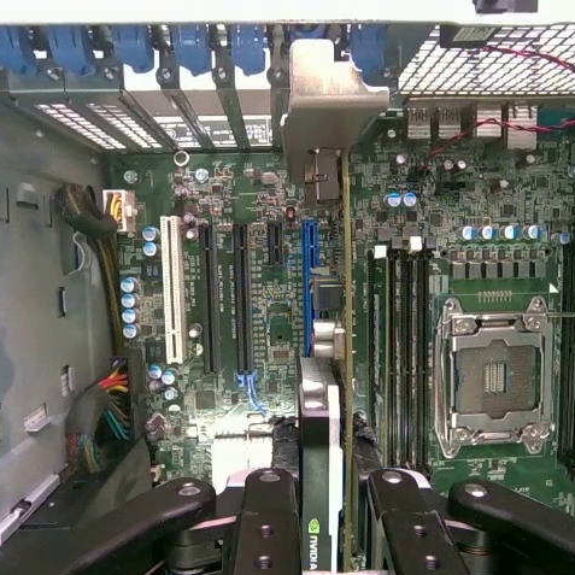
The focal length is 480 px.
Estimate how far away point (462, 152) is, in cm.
28.6
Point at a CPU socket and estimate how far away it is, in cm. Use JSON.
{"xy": [491, 356], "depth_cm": 29.8}
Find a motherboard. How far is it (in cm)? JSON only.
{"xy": [491, 268], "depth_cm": 28.9}
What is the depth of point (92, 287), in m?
0.266
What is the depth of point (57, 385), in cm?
22.1
